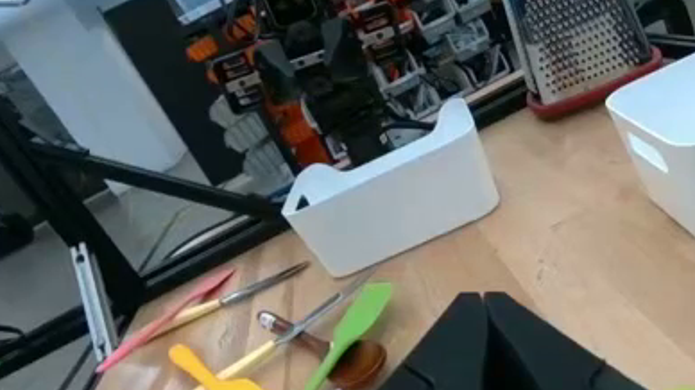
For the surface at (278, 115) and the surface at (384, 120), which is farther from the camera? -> Of the pair the surface at (278, 115) and the surface at (384, 120), the one farther out is the surface at (278, 115).
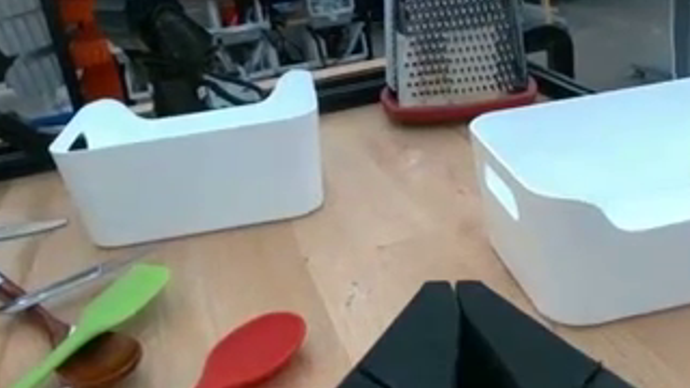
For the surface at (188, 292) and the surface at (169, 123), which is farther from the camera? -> Of the pair the surface at (188, 292) and the surface at (169, 123), the one farther out is the surface at (169, 123).
